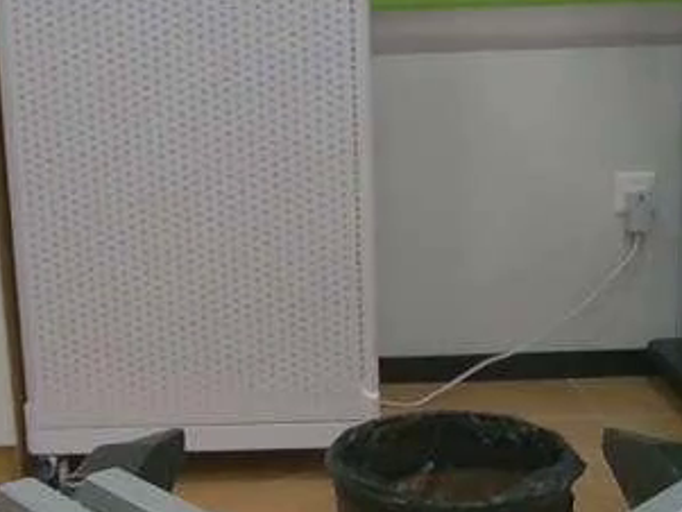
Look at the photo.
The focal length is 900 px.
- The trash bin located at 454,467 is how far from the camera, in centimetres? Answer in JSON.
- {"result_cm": 96.3}
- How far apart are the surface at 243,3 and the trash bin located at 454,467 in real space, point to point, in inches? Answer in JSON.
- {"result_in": 28.9}
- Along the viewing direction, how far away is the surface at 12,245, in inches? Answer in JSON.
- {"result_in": 54.7}
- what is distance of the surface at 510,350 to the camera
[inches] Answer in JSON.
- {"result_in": 74.9}
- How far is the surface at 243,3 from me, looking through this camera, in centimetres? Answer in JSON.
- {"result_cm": 130.0}
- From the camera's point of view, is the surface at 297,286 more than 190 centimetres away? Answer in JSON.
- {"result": false}
